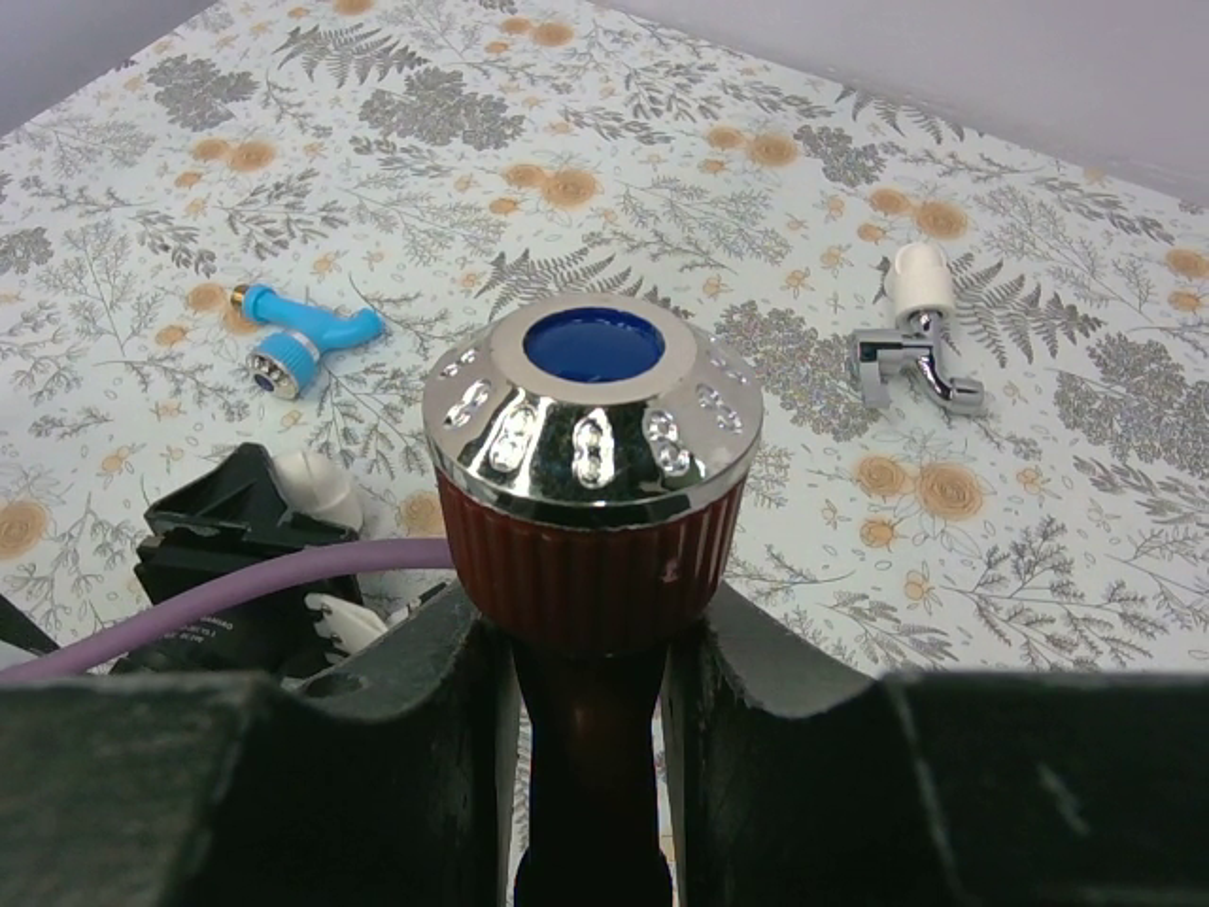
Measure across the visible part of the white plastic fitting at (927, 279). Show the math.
True span ≈ 4.4 cm
Endpoints: (884, 285), (952, 277)
Span in pixels = √((952 - 884)² + (285 - 277)²) = 68 px
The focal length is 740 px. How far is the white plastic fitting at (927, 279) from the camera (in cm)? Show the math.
Distance from the camera = focal length × true span / span in pixels = 740 × 4.4 / 68 = 47.9 cm
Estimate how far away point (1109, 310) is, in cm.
51.6
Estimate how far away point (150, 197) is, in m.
0.61
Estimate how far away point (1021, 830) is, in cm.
3.1
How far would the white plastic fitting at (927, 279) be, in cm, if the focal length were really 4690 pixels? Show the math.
Distance from the camera = focal length × true span / span in pixels = 4690 × 4.4 / 68 = 303.5 cm
